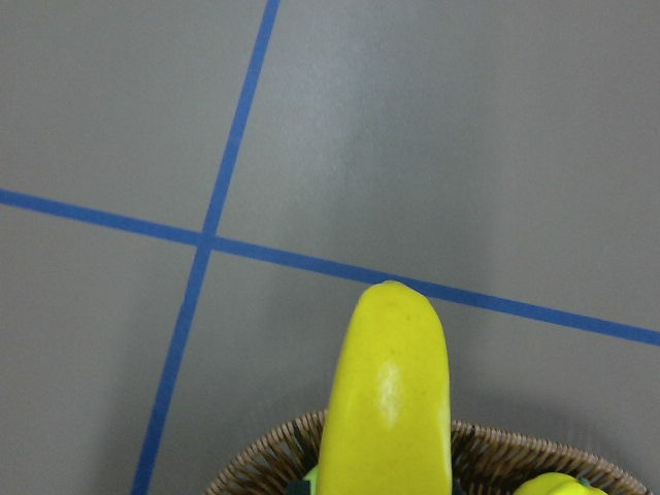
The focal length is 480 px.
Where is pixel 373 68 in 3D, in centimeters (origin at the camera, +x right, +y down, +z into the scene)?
(3.4, -14.1, 37.7)

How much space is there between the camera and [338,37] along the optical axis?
381 mm

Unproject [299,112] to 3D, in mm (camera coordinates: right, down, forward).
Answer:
(-24, -102, 364)

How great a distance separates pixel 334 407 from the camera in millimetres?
146

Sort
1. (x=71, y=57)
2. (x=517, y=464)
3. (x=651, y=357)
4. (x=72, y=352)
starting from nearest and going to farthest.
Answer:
(x=517, y=464) < (x=72, y=352) < (x=651, y=357) < (x=71, y=57)

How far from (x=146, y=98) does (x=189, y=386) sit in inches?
8.39

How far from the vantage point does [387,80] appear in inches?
14.77

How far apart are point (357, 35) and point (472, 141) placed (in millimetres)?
126

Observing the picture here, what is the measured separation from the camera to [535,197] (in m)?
0.36

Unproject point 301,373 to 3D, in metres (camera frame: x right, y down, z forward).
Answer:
(-0.019, 0.086, 0.319)

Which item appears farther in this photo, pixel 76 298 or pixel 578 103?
pixel 578 103

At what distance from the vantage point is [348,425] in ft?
0.46

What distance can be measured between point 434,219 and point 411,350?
21.4cm

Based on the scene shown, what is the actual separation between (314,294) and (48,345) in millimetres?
177

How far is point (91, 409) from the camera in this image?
0.30 m

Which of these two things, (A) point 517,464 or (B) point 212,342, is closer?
(A) point 517,464

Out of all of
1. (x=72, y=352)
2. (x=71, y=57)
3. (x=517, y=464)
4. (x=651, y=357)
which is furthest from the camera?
(x=71, y=57)

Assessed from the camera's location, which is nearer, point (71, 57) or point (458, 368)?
point (458, 368)

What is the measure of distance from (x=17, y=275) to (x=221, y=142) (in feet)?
0.55

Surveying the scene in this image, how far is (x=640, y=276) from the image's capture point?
0.35 m

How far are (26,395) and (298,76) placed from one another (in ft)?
0.96

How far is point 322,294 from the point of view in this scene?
33.2cm

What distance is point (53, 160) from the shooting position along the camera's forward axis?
342 millimetres
